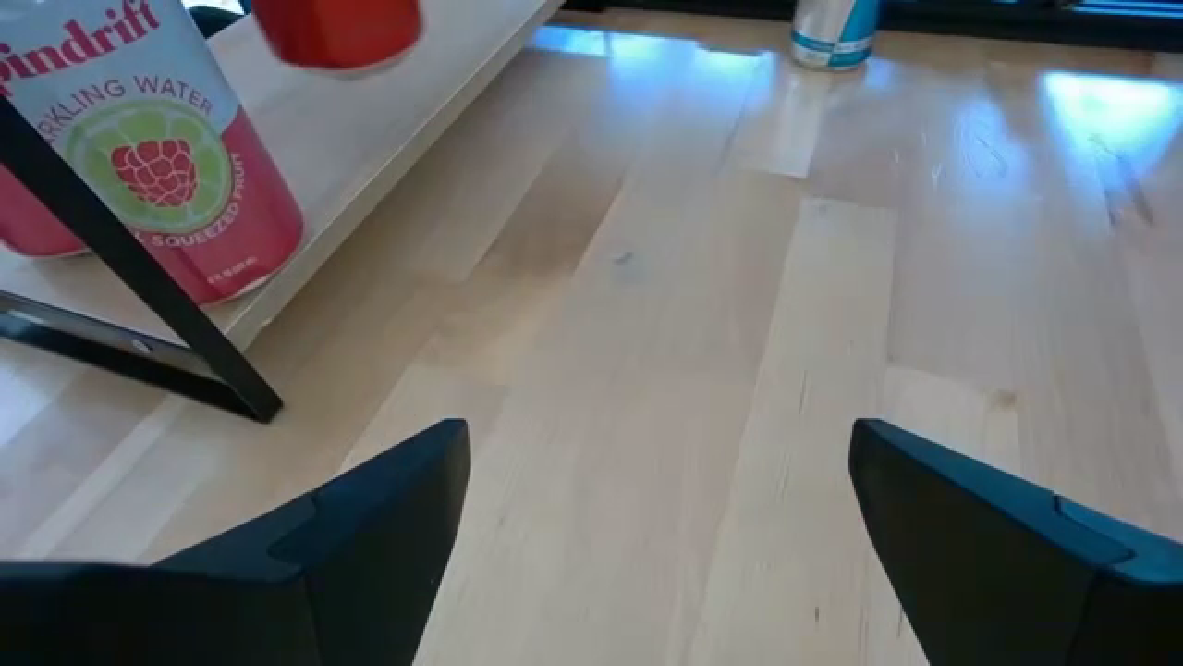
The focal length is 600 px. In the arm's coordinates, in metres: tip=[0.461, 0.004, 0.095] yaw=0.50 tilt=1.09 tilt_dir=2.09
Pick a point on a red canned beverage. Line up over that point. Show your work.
Red canned beverage: at (113, 80)
Where the gripper would land: (645, 621)
Error right in the image ≈ -0.136 m
Error up in the image ≈ 0.094 m
Image right, in the arm's axes = (cos(yaw), sin(yaw)) = (cos(0.50), sin(0.50)) = (0.878, 0.479)
Image up, in the arm's axes = (-sin(yaw), cos(yaw)) = (-0.479, 0.878)
Move = error right × image right + error up × image up = -0.136 × (0.878, 0.479) + 0.094 × (-0.479, 0.878) = (-0.164, 0.017) m
Goal = tip + move = (0.461, 0.004) + (-0.164, 0.017) = (0.297, 0.021) m
Distance to move = √((-0.164)² + 0.017²) = 0.165 m
Already lined up (within 0.02 m)? 0.165 ≥ 0.02, so no
